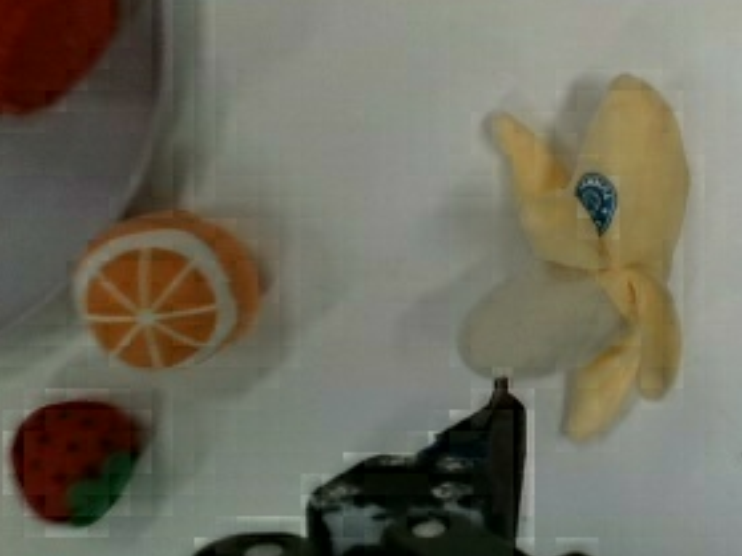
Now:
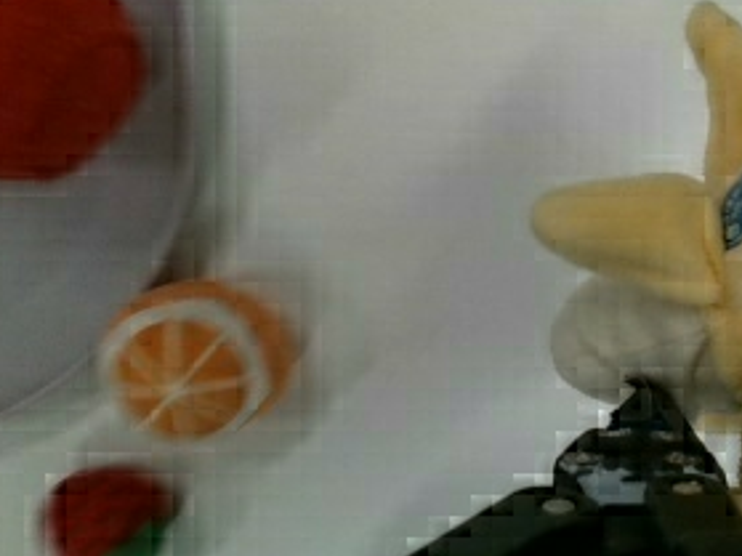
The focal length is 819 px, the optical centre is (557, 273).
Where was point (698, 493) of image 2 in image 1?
on the gripper
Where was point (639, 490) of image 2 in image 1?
on the gripper
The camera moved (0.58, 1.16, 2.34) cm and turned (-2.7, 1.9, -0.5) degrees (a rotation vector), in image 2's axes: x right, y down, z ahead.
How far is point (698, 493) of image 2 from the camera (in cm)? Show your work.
Match in image 1: it moves with the camera, so can't triangulate
Depth by eye: about 11.3 cm
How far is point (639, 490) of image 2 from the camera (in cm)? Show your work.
Match in image 1: it moves with the camera, so can't triangulate
Depth by eye: about 11.4 cm
